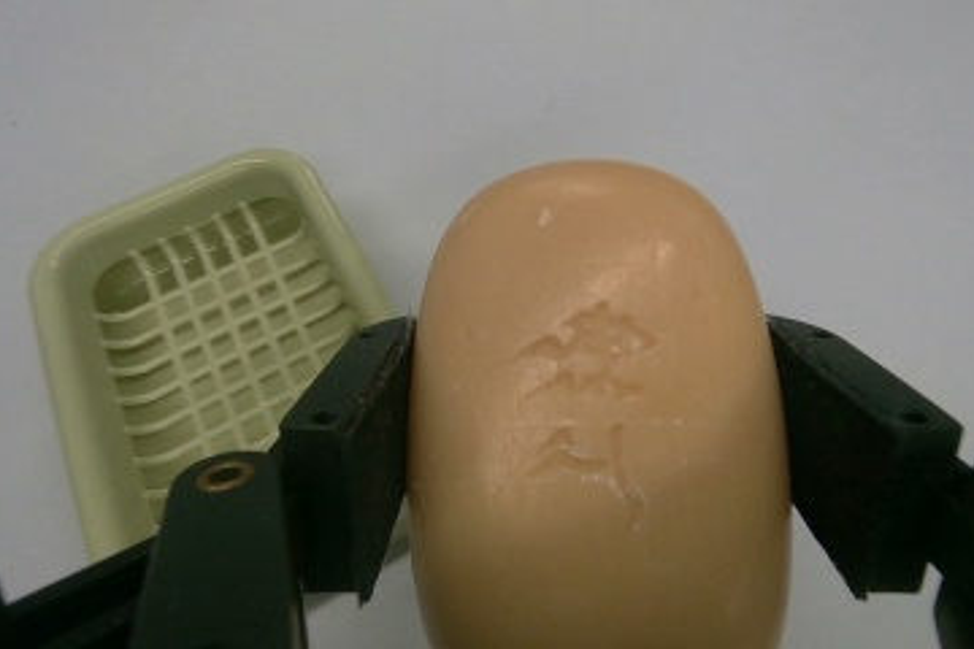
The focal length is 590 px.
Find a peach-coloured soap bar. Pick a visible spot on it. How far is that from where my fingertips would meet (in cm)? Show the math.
Where the fingertips would meet: pixel (578, 358), depth ≈ 11.2 cm
Peach-coloured soap bar: pixel (599, 461), depth ≈ 7.3 cm
Ahead = object depth - fingertip depth = 7.3 - 11.2 = -3.9 cm
Right of the fingertips ≈ -0.1 cm
Down from the fingertips ≈ 1.0 cm
Distance = √(ahead² + right² + down²) = √((-3.9)² + (-0.1)² + 1.0²) = 4.0 cm
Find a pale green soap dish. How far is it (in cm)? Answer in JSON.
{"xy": [204, 287], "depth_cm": 17.8}
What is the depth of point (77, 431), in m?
0.141
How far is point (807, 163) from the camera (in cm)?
21.2
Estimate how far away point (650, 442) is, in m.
0.073
